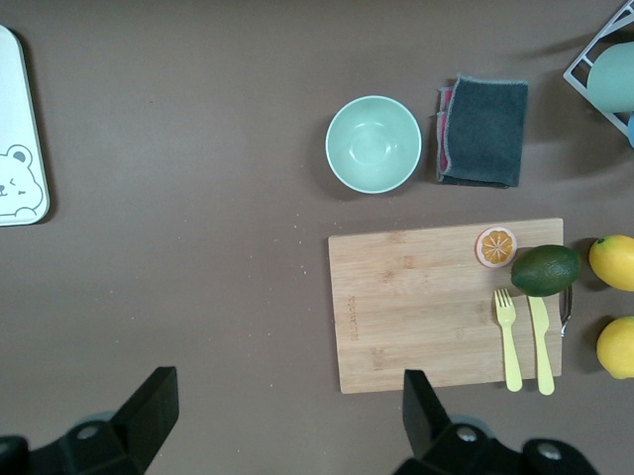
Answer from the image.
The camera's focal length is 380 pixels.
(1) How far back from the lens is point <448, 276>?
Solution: Approximately 21.2 inches.
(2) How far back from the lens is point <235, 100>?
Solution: Approximately 20.4 inches.
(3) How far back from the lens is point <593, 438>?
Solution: Approximately 23.0 inches.
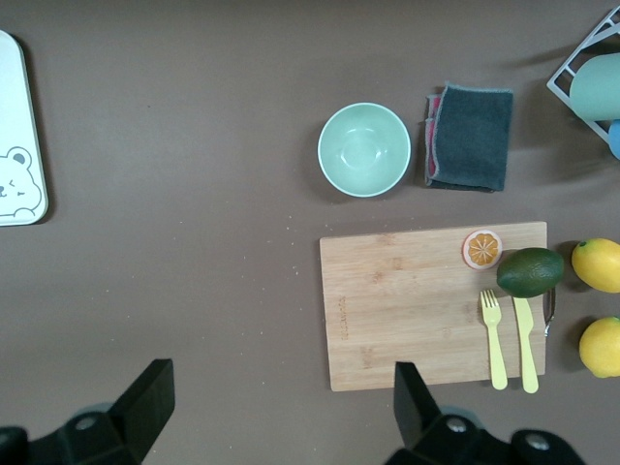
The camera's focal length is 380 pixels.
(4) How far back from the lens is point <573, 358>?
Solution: Approximately 22.5 inches.
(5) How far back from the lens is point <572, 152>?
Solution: Approximately 20.9 inches.
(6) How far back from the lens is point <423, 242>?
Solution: Approximately 21.1 inches.
